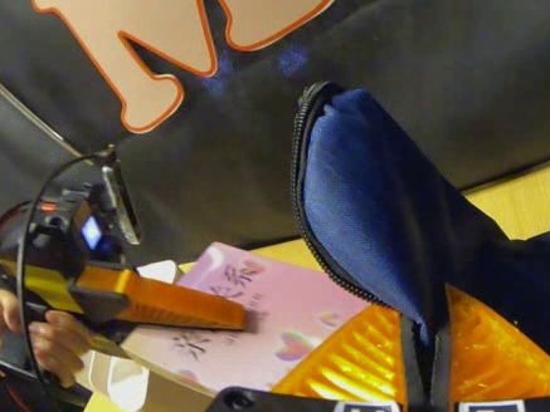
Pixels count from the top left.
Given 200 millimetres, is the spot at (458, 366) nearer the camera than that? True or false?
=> true
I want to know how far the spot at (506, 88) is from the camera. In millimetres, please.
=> about 368 millimetres
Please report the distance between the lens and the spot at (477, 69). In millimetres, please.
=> about 364 millimetres
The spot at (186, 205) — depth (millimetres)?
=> about 692 millimetres
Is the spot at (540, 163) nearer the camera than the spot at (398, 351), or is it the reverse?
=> the spot at (398, 351)
